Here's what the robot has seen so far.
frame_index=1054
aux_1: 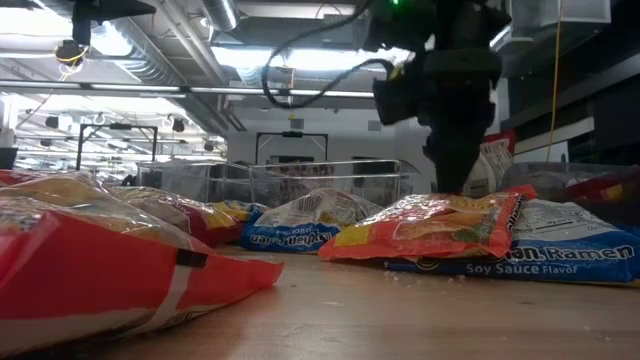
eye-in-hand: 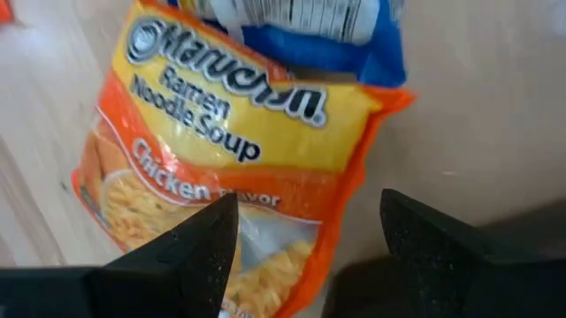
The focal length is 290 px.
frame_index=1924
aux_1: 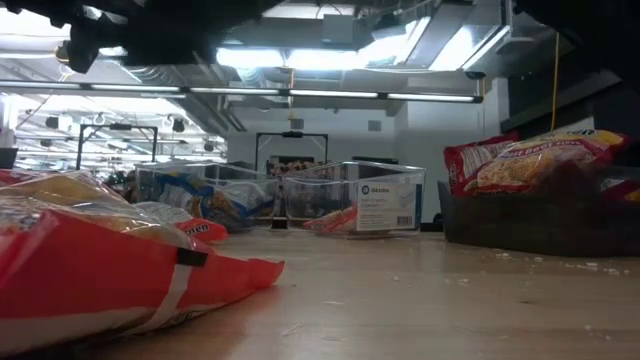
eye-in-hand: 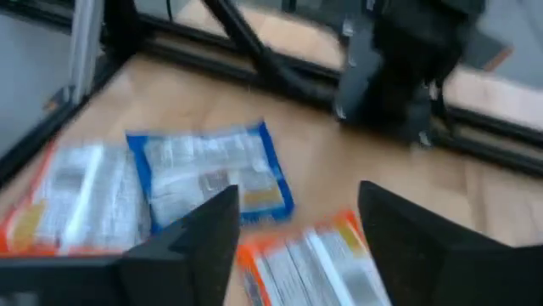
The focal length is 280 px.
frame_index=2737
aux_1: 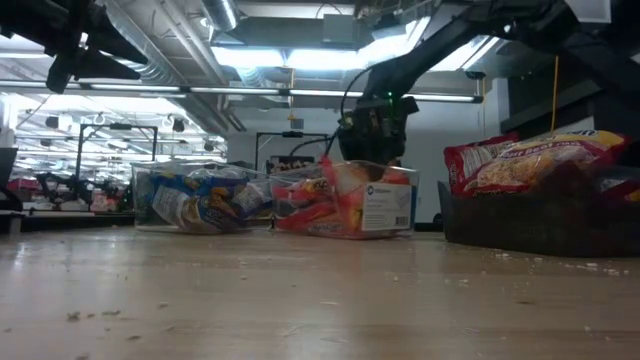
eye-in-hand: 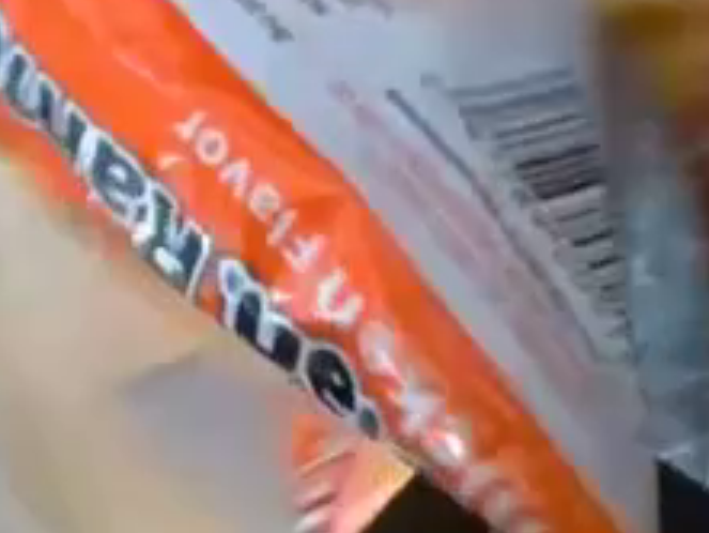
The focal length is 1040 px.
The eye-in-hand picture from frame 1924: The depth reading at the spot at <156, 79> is 0.359 m.
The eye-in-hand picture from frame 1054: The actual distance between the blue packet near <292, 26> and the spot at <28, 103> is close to 0.179 m.
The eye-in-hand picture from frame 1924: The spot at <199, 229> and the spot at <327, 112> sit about 0.312 m from each other.
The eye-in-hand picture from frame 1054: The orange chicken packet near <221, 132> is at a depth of 0.106 m.
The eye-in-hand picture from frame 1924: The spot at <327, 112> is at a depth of 0.359 m.
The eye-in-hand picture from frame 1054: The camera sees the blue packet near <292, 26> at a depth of 0.102 m.
